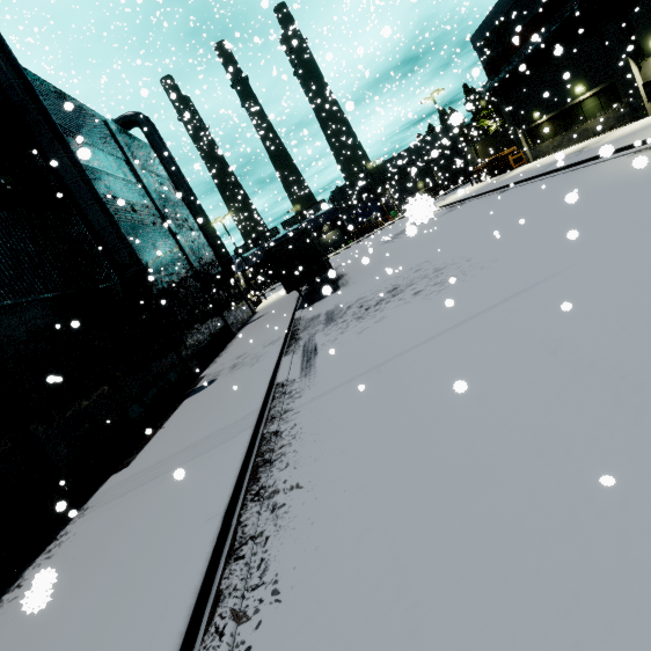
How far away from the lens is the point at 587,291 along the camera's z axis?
609 centimetres

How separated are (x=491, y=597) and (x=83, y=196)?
46.3ft

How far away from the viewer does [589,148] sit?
64.2 feet

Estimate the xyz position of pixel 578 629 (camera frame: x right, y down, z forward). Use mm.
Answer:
(1493, 1797, 2315)

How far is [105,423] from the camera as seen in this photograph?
400 inches

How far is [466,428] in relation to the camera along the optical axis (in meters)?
4.50

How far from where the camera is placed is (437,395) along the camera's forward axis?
18.0ft

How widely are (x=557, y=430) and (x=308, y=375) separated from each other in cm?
621

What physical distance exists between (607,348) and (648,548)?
2678mm

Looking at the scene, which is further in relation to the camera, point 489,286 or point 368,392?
point 489,286

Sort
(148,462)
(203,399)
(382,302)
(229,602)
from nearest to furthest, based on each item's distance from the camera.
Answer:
(229,602) → (148,462) → (203,399) → (382,302)

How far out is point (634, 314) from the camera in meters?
4.90

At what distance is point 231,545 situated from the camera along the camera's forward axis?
456 centimetres

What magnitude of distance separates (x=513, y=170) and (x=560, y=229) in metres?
24.9

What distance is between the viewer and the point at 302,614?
10.9 ft

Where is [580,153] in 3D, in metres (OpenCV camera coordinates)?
(13.23, -8.96, 19.52)

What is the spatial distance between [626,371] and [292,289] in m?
17.5

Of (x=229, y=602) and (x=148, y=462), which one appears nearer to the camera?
(x=229, y=602)

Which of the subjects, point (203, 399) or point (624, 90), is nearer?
point (203, 399)

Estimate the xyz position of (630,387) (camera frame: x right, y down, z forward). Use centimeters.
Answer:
(302, 61, 382)

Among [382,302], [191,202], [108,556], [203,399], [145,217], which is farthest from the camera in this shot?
[191,202]

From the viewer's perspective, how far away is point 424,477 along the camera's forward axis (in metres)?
4.08

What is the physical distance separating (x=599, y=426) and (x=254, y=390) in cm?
751
